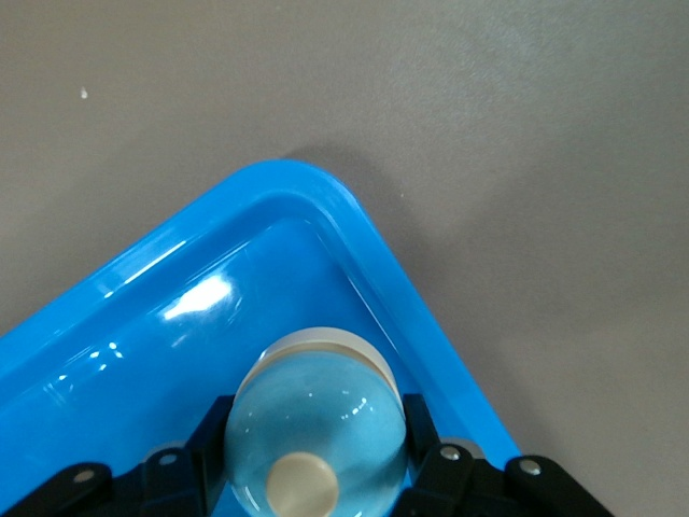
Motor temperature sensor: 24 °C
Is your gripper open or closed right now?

My gripper is open, with its two fingers spread apart.

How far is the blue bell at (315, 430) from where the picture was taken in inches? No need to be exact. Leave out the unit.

5

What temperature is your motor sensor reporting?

24 °C

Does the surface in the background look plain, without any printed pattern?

Yes, the background surface looks plain.

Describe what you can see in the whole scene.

A bright blue tray with rounded corners rests on a plain greyish-brown surface. A light blue, shiny dome with a pale rim and a cream-coloured round top is over the tray, between two black gripper fingers. Light reflects off the glossy tray and the dome.

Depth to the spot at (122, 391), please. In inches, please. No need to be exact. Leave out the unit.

8

